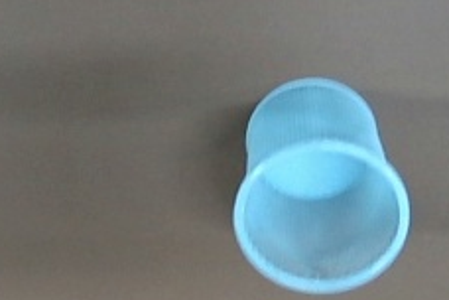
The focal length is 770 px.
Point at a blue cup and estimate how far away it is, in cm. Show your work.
Location: (321, 218)
Endpoints: (321, 79), (321, 293)
Apparent size = 293 - 79 = 214 px
Real size ≈ 13.0 cm
Distance = focal length * real size / apparent size = 770 * 13.0 / 214 = 46.8 cm
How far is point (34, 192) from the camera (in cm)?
52.7
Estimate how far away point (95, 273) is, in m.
0.55
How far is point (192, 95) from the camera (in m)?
0.48
